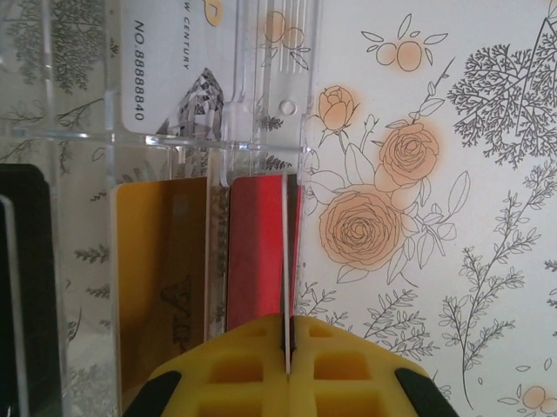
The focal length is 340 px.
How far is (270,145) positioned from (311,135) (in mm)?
19

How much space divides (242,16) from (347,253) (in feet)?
0.39

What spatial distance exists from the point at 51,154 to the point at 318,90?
129mm

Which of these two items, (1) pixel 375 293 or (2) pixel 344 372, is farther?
(1) pixel 375 293

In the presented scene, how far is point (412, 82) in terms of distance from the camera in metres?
0.15

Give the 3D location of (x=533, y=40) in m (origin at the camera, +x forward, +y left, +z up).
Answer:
(0.147, -0.110, 0.074)

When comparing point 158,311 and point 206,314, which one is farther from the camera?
point 206,314

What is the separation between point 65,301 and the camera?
17.1 centimetres

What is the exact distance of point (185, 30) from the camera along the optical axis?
99mm

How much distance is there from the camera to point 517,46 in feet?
0.48

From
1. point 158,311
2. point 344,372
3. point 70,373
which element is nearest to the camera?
point 344,372

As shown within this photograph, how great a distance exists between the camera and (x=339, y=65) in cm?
15.0

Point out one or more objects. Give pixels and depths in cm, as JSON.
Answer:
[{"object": "white printed card", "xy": [174, 61], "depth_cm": 9.7}, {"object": "red card", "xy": [257, 252], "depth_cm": 12.0}, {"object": "yellow-orange card", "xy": [161, 278], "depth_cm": 10.4}]

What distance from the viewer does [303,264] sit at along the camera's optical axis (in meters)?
0.17

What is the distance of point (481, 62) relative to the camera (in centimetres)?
14.9

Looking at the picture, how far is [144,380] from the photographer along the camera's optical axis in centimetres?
10.2

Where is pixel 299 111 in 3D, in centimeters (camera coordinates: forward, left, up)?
(15.3, -0.8, 4.4)

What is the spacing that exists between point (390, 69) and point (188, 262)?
11.9cm
